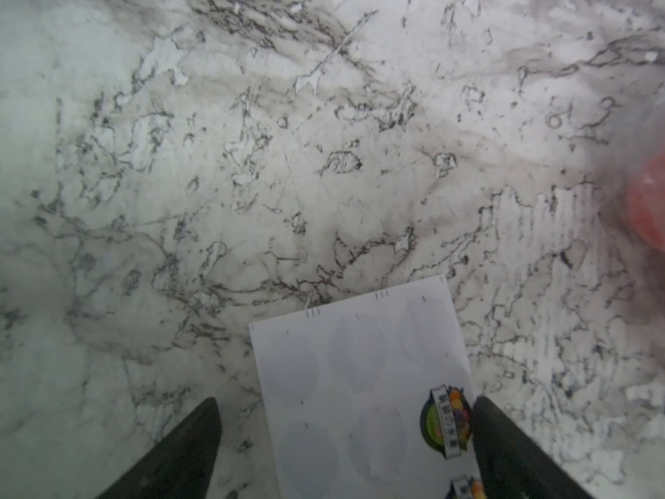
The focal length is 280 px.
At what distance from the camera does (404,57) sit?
10.3 cm

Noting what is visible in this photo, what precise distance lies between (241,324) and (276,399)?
0.026 meters

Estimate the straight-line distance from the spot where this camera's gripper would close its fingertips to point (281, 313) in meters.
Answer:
0.037

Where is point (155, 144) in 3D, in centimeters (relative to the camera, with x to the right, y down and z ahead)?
(-6.4, -3.6, 10.3)

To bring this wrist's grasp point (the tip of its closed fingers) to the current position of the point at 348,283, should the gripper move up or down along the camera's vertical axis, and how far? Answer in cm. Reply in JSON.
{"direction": "up", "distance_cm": 4.1}

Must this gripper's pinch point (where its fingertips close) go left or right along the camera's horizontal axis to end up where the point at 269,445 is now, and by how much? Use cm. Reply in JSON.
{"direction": "left", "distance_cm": 2.3}

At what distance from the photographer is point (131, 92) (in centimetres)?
10.6

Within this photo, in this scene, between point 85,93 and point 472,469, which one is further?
point 85,93

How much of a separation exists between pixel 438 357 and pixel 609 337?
2.27 inches

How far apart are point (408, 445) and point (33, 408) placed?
0.126 meters

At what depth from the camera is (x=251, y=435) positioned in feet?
0.299

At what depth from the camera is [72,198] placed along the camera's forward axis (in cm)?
10.3

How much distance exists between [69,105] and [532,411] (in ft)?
0.627

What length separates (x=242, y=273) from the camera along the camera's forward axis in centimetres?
9.7

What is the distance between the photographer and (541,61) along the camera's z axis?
0.330 ft

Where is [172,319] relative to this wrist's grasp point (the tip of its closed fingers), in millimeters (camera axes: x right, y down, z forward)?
(-58, -29, 2)

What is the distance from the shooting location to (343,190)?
9.9cm

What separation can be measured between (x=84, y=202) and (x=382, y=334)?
0.375 ft

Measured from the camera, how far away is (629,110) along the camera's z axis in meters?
0.097

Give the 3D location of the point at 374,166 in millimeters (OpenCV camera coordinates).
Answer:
(15, -28, 100)

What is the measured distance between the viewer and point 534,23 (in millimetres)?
102

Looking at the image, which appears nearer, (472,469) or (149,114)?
(472,469)

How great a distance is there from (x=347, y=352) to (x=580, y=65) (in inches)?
5.03

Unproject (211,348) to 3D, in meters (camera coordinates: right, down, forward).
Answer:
(-0.041, 0.032, 0.095)
